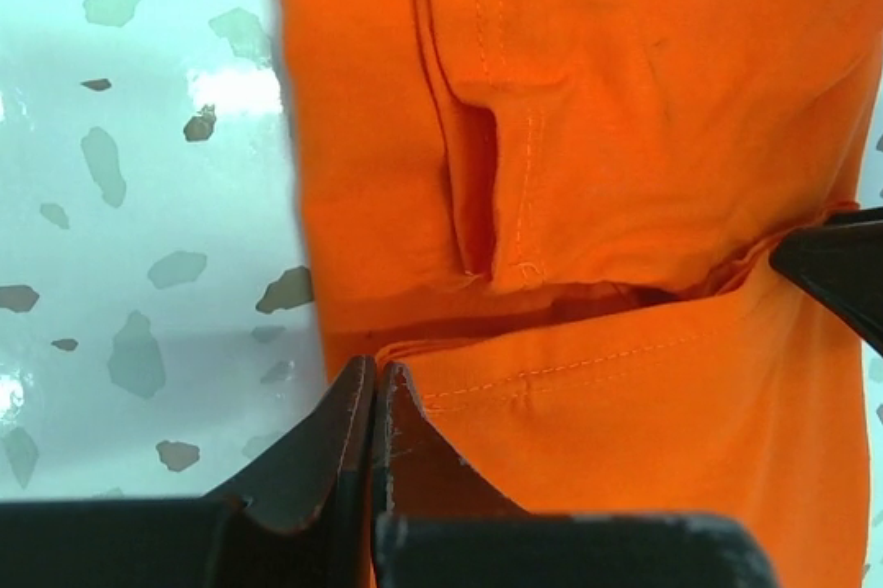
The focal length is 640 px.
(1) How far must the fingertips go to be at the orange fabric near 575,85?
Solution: 3.9 inches
